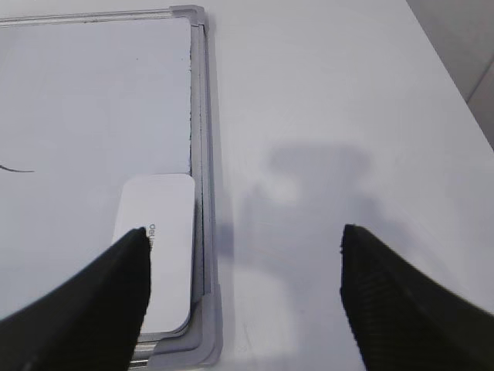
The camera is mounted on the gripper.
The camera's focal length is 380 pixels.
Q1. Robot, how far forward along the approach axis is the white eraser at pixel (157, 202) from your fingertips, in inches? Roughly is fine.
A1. ~7 in.

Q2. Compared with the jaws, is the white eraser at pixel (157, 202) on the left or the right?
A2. Left.

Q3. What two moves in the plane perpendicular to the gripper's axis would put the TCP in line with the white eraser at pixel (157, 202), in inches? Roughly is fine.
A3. 3 in to the left, 3 in down.

